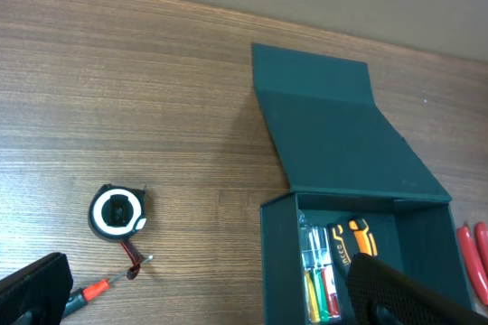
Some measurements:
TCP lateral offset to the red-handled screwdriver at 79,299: left by 123 millimeters
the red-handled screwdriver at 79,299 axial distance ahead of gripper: 118 millimeters
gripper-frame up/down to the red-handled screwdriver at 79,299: down by 163 millimeters
